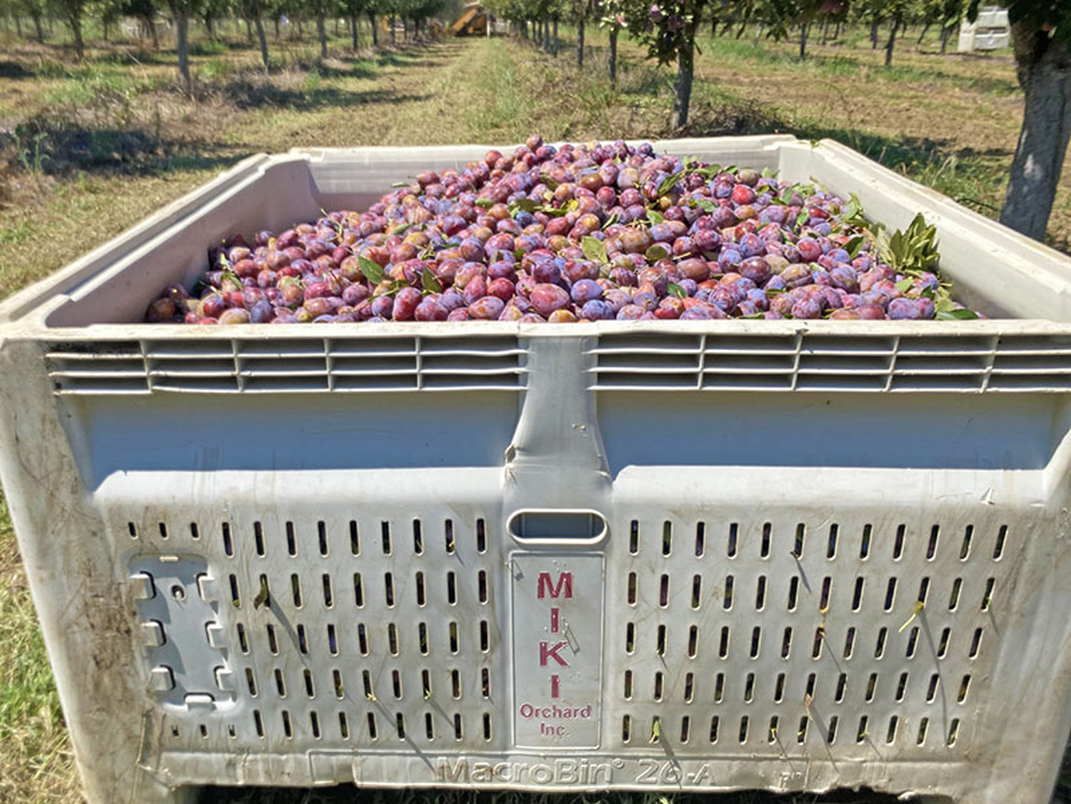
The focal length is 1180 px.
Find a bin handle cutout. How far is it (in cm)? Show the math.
Location: (557, 525)
Endpoints: (508, 525), (608, 527)
Apparent size = sqrt((608 - 508)^2 + (527 - 525)^2) = 100 px
Physical size ≈ 10.8 cm
Depth = focal length * physical size / apparent size = 1180 * 10.8 / 100 = 127.4 cm
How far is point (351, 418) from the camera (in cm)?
123.6
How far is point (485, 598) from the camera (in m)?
1.280
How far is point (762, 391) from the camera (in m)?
1.203
